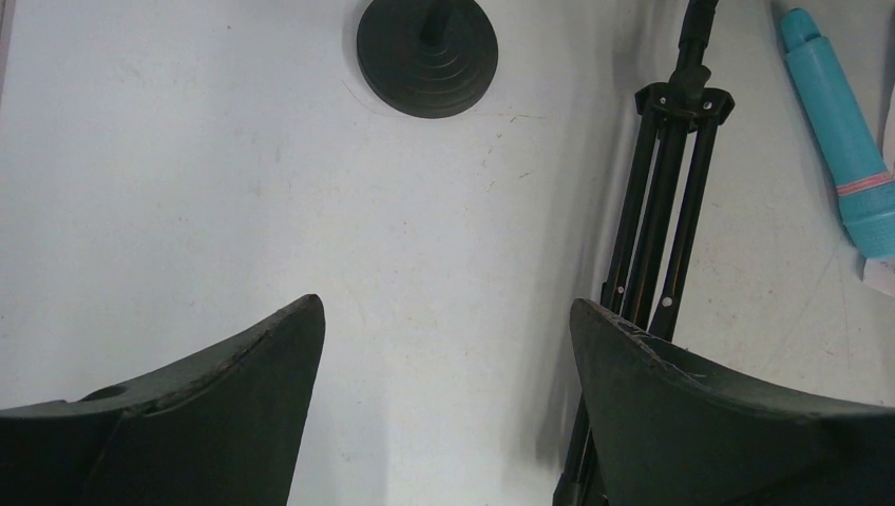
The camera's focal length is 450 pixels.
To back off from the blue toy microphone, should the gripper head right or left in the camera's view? Left.
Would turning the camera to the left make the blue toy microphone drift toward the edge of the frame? Yes.
